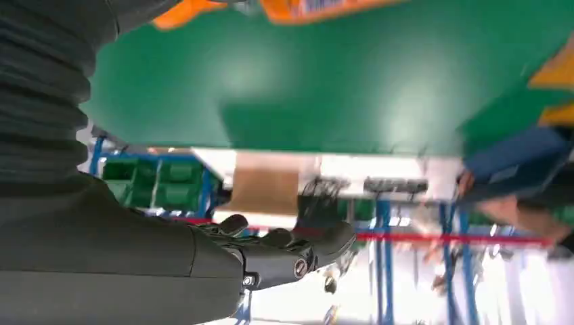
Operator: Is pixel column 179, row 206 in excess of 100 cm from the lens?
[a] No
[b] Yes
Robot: [b] Yes
